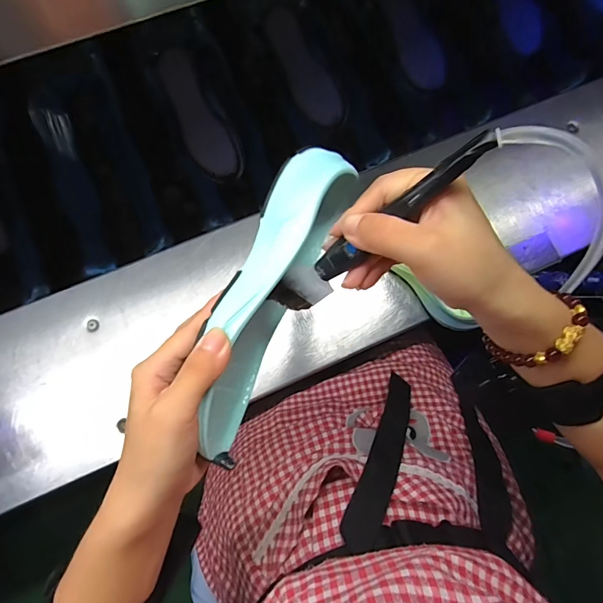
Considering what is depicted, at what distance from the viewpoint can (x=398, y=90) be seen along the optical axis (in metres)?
0.670

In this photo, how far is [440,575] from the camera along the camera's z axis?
24.2 centimetres

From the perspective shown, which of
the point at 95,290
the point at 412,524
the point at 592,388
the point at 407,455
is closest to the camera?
the point at 592,388

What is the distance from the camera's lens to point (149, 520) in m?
0.212

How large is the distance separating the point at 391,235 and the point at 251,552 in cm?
34.0

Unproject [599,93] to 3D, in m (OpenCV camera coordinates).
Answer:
(0.488, -0.341, 0.637)

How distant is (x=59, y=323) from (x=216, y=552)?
0.348 metres

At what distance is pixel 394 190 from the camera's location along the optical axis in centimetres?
21.7

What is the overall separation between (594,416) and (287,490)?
0.877 feet

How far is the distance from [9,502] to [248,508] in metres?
0.294

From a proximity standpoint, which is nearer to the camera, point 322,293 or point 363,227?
point 363,227

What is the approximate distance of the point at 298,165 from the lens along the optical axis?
0.260 metres

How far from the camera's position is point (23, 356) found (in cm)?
50.1

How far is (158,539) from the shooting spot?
0.232 meters

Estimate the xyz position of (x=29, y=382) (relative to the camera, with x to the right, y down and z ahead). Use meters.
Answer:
(-0.347, 0.103, 0.495)

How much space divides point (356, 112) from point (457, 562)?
24.55 inches

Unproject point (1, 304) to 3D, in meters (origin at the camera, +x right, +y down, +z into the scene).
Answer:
(-0.449, 0.004, 0.580)

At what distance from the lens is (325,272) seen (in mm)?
249

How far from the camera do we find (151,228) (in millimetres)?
610

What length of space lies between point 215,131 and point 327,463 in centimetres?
50.5

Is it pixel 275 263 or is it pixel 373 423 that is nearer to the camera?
pixel 275 263

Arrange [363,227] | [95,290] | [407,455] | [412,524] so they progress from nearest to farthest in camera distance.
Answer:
[363,227] < [412,524] < [407,455] < [95,290]

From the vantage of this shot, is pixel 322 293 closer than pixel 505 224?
Yes
